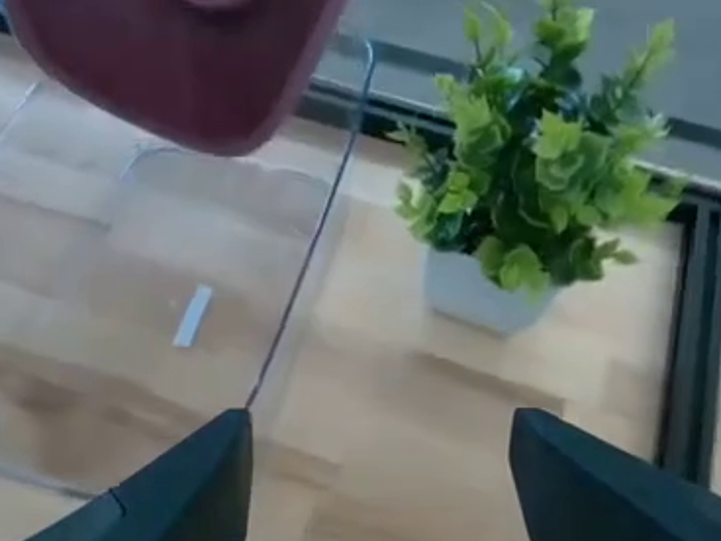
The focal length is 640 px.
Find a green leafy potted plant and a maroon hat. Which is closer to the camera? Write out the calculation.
Green leafy potted plant: pixel (520, 198), depth ≈ 27.3 cm
Maroon hat: pixel (189, 55), depth ≈ 30.3 cm
Depths: 27.3 < 30.3
Closer: green leafy potted plant
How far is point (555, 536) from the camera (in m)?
0.091
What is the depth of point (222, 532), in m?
0.082
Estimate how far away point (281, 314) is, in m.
0.361
